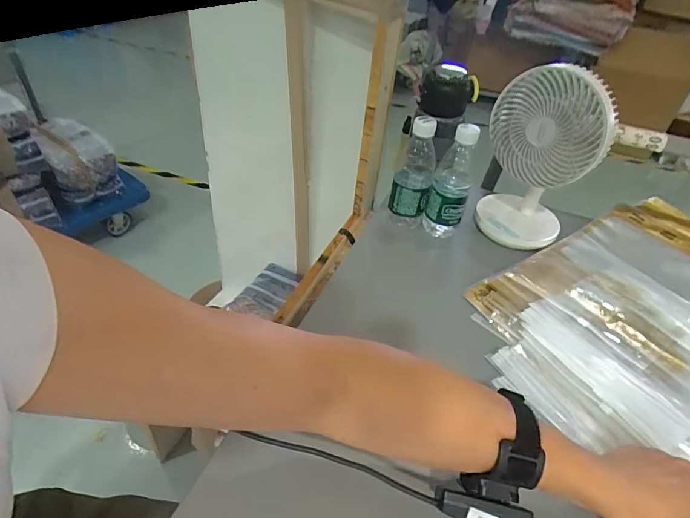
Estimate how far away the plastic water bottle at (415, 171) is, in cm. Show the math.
Edge pixels: (428, 116), (401, 223)
Real size ≈ 17.1 cm
Size in the image = sqrt((428 - 401)^2 + (223 - 116)^2) = 110 px
Focal length ≈ 430 px
Depth = focal length * real size / size in the image = 430 * 17.1 / 110 = 66.8 cm
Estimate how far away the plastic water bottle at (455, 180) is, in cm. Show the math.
Edge pixels: (468, 123), (437, 237)
Real size ≈ 18.1 cm
Size in the image = sqrt((468 - 437)^2 + (237 - 123)^2) = 118 px
Depth = focal length * real size / size in the image = 430 * 18.1 / 118 = 66.0 cm
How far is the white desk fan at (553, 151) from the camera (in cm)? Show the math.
Edge pixels: (587, 69), (485, 236)
Real size ≈ 28.8 cm
Size in the image = sqrt((587 - 485)^2 + (236 - 69)^2) = 196 px
Depth = focal length * real size / size in the image = 430 * 28.8 / 196 = 63.2 cm
